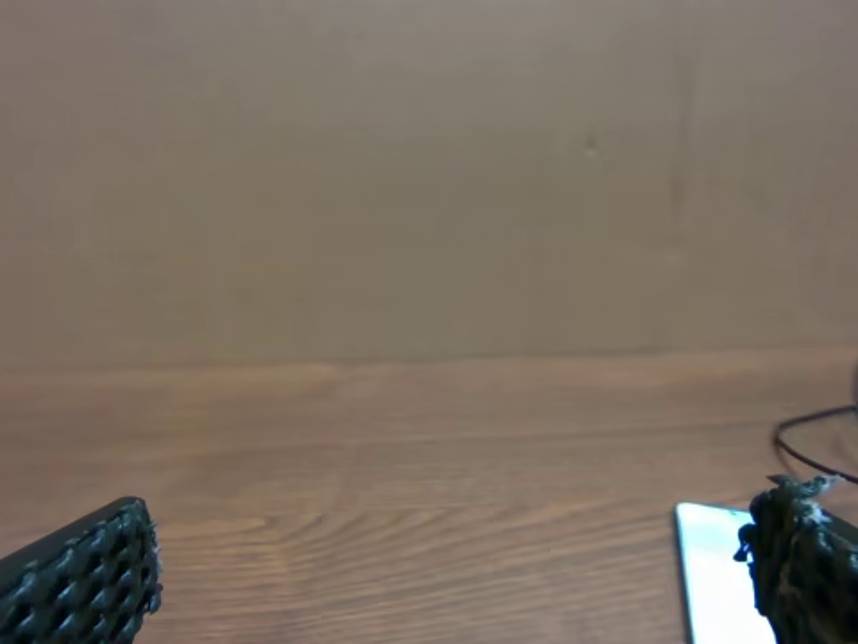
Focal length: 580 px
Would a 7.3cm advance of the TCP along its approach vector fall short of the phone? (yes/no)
Yes
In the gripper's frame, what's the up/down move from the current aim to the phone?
Move 21.4cm down.
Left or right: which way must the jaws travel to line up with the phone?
Right, I think.
